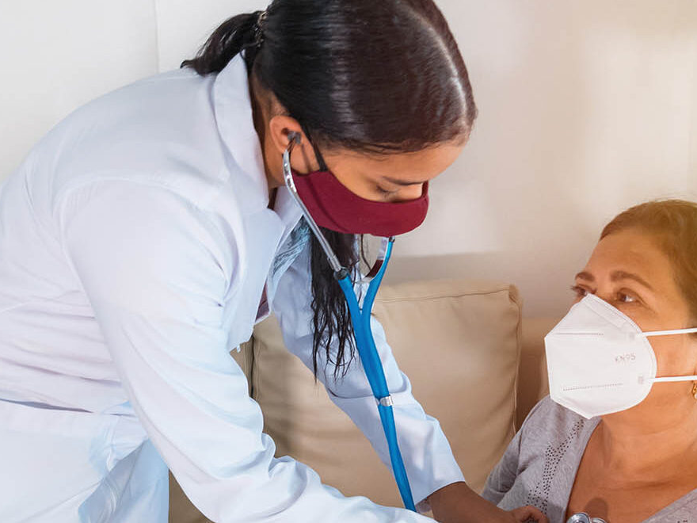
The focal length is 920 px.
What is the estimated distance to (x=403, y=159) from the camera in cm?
92

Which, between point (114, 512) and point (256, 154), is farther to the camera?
point (114, 512)

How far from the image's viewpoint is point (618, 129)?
2.08 meters

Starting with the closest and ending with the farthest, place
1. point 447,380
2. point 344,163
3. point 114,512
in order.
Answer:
1. point 344,163
2. point 114,512
3. point 447,380

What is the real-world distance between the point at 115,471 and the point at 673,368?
0.77m

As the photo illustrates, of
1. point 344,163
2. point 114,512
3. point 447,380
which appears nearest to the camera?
point 344,163

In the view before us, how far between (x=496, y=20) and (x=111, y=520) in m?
1.30

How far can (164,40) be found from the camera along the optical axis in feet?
6.44

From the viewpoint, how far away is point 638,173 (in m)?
2.11

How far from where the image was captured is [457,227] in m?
2.13

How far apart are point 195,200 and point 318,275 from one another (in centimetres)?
44

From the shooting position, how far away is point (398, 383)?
4.63 ft

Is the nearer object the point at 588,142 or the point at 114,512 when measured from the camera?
the point at 114,512

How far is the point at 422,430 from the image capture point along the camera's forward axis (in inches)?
54.4

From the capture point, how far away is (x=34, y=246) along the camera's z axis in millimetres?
1031

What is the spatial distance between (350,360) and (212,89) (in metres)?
0.55

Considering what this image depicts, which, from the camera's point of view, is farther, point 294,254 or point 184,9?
point 184,9

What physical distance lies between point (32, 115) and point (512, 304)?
111 cm

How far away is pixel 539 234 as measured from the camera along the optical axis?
7.06 feet

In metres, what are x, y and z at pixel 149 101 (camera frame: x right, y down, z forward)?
(-0.22, -0.18, 1.02)

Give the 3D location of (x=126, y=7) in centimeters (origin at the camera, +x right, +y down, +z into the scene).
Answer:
(-47, -54, 194)

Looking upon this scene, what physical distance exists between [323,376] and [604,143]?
99cm

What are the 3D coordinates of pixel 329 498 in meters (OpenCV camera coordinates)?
(-0.02, 0.26, 1.02)
